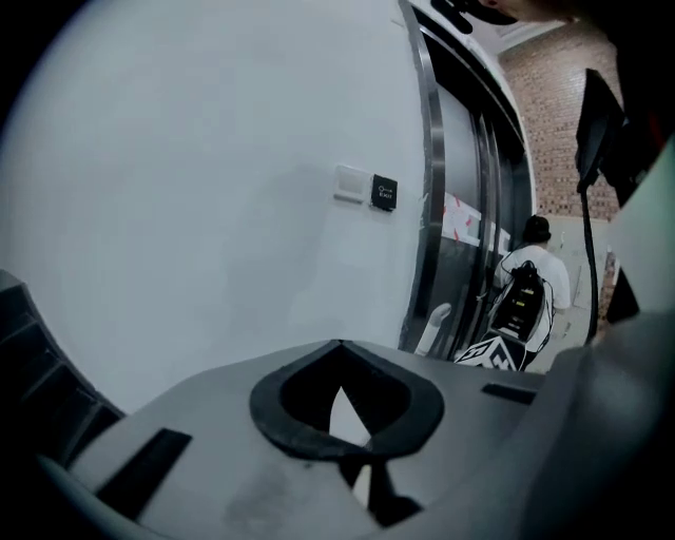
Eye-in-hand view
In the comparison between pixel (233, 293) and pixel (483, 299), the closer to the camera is pixel (233, 293).
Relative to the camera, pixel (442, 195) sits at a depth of 459 mm.
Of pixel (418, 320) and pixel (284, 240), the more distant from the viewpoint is pixel (418, 320).
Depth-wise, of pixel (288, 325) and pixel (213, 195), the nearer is pixel (213, 195).
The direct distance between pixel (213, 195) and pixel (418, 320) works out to 710 mm.
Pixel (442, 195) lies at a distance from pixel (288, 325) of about 635 mm.
